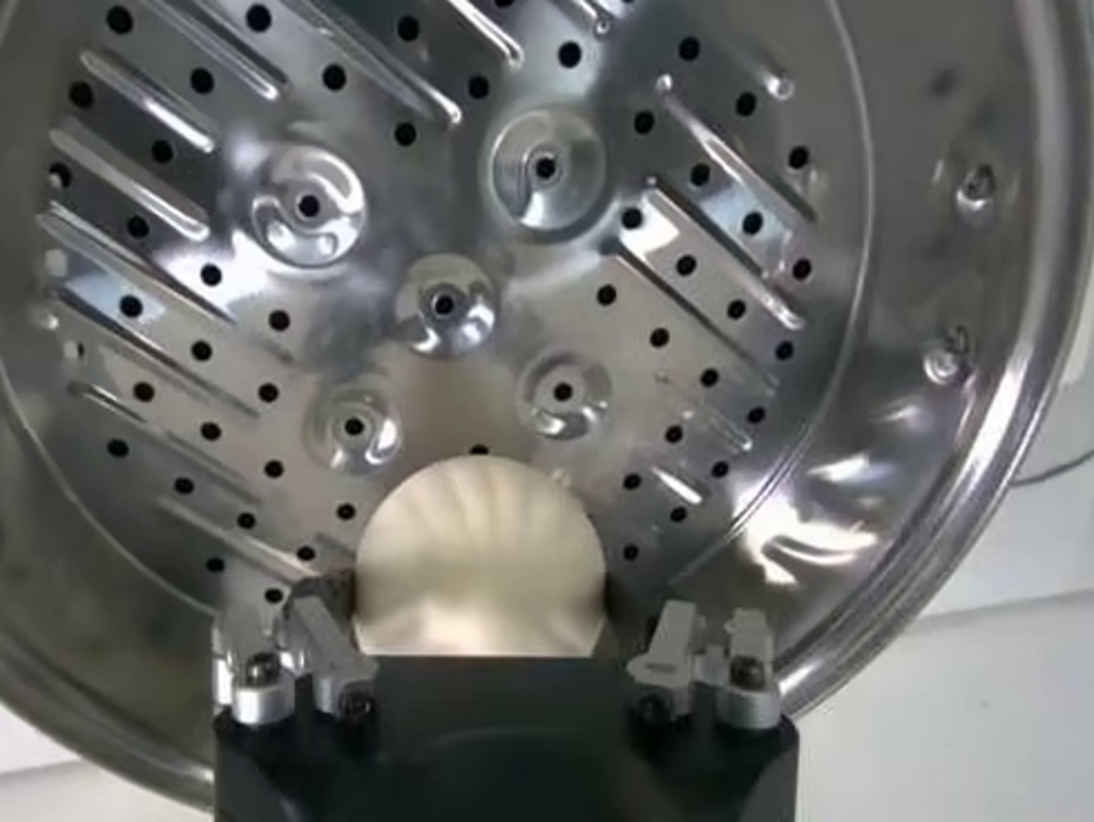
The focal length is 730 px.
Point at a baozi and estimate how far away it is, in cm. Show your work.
Pixel: (483, 564)
Edge pixels: (358, 556), (603, 556)
Apparent size = 603 - 358 = 245 px
Real size ≈ 7.8 cm
Distance from the camera = focal length · real size / apparent size = 730 · 7.8 / 245 = 23.2 cm
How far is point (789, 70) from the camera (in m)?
0.217
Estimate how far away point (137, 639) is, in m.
0.229
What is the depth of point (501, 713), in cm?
14.6
